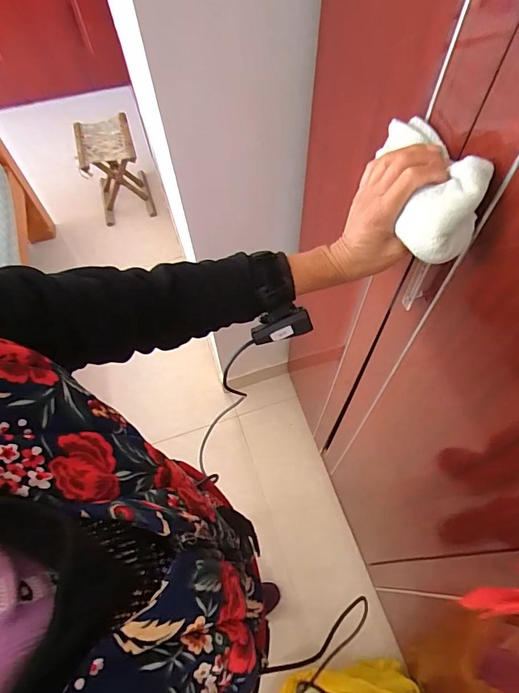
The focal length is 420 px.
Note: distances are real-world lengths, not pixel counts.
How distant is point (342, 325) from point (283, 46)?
939 millimetres

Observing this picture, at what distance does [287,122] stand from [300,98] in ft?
0.12

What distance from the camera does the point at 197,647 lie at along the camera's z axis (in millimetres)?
222

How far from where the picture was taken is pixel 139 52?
5.006 feet

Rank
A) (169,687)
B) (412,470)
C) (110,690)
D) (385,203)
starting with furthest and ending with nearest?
(412,470)
(385,203)
(169,687)
(110,690)

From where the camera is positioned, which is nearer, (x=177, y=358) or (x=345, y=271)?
(x=345, y=271)

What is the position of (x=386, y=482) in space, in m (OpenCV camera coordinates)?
(0.300, 0.322, 0.992)

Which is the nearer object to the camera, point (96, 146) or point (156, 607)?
point (156, 607)

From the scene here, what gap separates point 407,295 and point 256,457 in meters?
1.02

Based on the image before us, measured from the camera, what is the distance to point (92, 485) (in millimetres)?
238

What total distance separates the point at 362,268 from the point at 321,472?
3.624ft

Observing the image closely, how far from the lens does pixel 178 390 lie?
1432 mm

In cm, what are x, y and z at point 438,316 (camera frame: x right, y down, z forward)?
(21.6, -3.7, 50.5)

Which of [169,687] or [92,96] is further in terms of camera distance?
[92,96]

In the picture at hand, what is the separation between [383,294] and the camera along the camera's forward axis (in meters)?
1.07

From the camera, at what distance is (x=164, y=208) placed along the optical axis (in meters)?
1.83

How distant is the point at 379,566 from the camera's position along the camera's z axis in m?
1.07

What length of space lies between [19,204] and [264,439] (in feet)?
4.15

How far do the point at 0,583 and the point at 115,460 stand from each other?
0.277ft

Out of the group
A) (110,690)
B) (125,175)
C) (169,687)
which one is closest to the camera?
(110,690)

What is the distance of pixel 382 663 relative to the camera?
114.9cm

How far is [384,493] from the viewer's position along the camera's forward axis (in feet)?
3.30

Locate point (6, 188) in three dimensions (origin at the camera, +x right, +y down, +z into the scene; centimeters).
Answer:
(-80.9, -50.5, 133.8)
